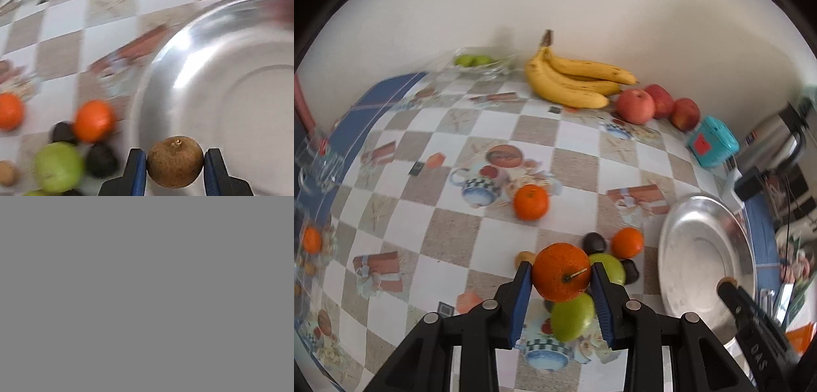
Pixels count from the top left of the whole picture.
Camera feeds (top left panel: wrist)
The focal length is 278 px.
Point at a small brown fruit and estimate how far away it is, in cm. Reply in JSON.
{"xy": [176, 162], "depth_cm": 11.5}
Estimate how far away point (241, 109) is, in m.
0.218
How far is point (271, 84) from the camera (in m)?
0.222
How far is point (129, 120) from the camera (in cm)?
19.7
